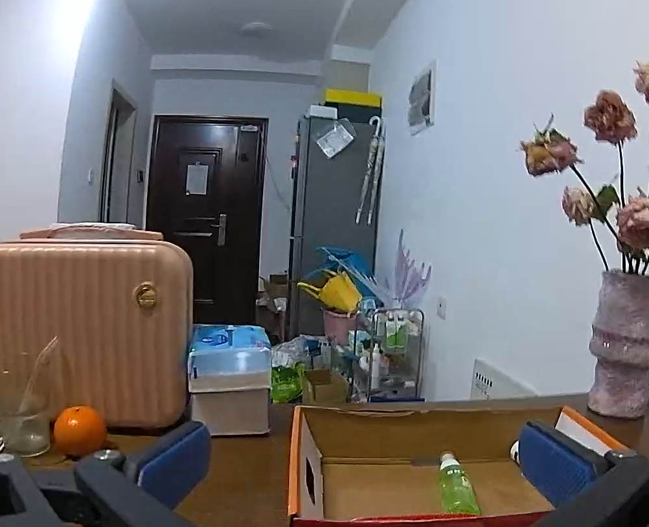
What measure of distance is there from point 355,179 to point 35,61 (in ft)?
7.275

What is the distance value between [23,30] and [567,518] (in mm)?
3318

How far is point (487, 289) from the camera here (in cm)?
162.4

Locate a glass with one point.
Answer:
[19,418]

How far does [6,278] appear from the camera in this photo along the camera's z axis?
49.7cm

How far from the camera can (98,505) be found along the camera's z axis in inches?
2.95

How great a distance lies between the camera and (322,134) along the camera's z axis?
10.205 ft

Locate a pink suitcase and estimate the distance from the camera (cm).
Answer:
[84, 334], 52.2 cm

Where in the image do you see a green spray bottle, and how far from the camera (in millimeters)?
(458,492), 394 millimeters

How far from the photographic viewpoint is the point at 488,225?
1.642 metres

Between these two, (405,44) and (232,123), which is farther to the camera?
(232,123)

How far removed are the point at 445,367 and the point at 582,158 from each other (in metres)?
1.113

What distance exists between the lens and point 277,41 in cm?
399.0

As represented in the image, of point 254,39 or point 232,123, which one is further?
point 232,123

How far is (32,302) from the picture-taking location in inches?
19.92

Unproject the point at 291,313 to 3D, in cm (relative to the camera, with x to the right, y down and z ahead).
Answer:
(-22.2, 33.6, 325.9)

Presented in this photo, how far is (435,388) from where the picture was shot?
202.8 cm

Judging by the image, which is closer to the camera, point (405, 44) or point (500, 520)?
point (500, 520)

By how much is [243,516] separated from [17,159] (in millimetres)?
2739

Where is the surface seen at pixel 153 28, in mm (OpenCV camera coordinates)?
(-1492, -2025, 3629)
